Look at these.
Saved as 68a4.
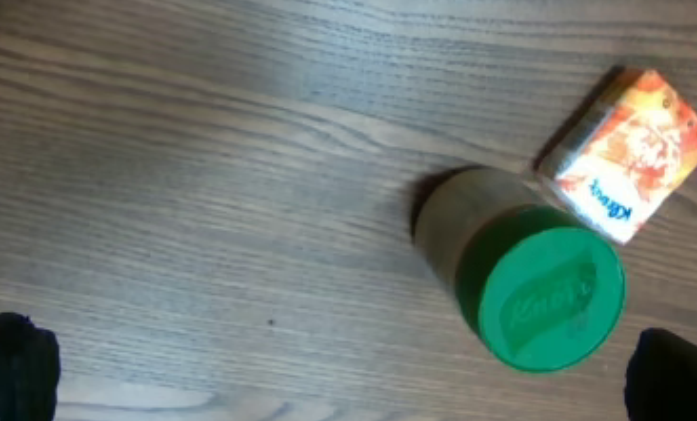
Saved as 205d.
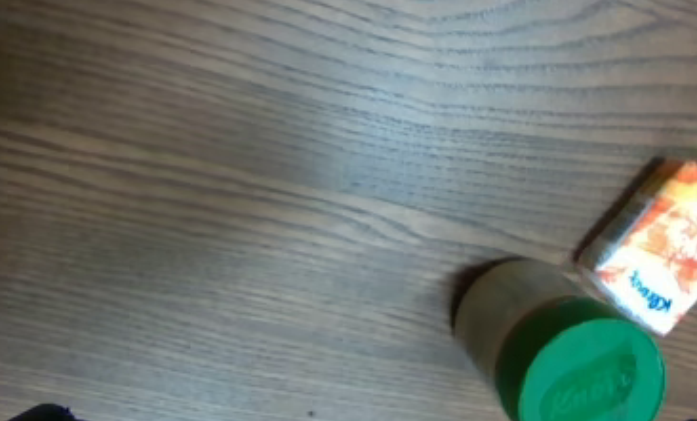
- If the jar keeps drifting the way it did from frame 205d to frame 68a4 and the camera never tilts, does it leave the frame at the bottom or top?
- top
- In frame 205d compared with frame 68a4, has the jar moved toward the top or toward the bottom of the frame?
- toward the bottom
